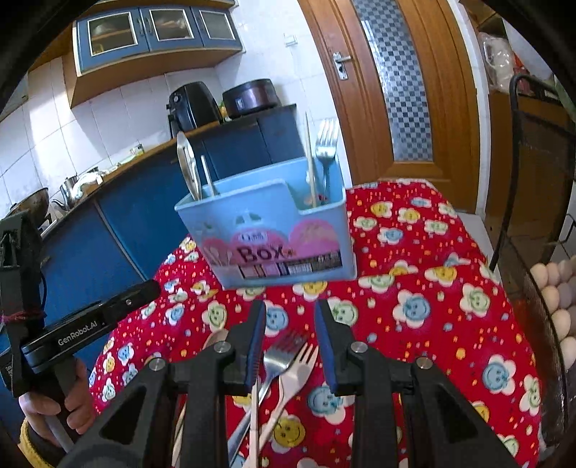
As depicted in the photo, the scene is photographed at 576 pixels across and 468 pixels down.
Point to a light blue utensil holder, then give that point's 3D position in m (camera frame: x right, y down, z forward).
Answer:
(274,234), at (-0.015, -0.016, 0.223)

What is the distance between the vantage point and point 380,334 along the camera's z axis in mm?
180

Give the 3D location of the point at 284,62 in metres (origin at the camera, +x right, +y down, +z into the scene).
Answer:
(-0.029, -1.188, 1.019)

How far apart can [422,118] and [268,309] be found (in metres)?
1.30

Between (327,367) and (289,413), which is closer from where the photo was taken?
(327,367)

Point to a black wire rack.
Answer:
(533, 223)

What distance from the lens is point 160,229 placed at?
64.2cm

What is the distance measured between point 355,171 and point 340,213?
1.26 metres

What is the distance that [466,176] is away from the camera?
0.95 m

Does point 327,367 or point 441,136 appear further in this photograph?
point 441,136

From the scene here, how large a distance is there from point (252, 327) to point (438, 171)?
55.67 inches

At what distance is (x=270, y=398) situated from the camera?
0.16 m

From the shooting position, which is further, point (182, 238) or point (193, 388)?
point (182, 238)

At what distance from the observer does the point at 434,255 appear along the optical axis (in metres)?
0.23

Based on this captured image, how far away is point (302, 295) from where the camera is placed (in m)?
0.24

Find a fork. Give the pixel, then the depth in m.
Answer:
(326, 144), 0.219 m

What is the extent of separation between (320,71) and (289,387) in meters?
1.45

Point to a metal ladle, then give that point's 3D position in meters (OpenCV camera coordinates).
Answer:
(185,162), at (-0.139, -0.118, 0.259)

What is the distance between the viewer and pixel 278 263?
24.9cm

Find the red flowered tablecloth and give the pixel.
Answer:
[432,288]

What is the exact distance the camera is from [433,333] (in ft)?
0.52

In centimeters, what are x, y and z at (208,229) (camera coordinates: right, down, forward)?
(-9.1, -2.4, 23.7)
